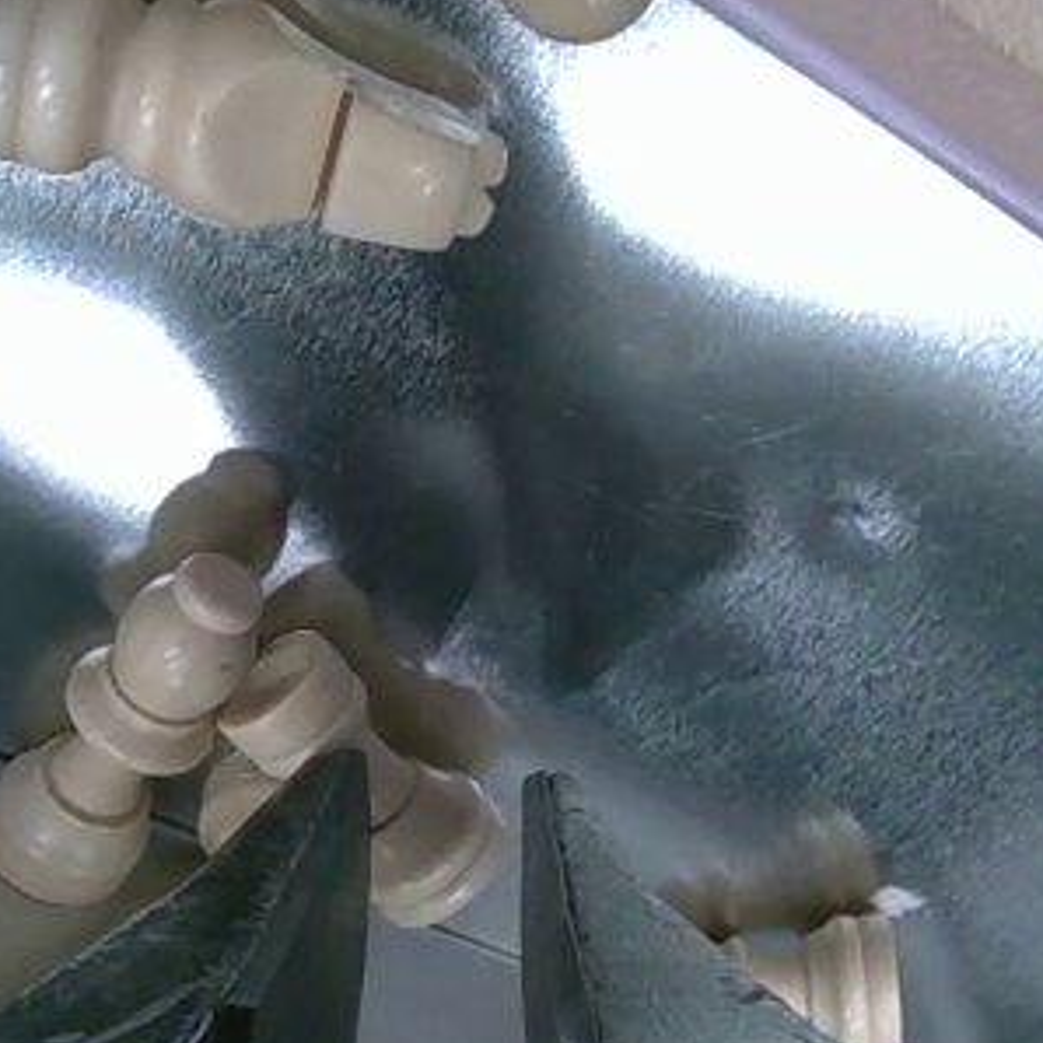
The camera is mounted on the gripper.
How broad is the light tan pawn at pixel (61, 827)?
Something like 1.4 centimeters.
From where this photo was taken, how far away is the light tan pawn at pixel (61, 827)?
Its depth is about 14.9 centimeters.
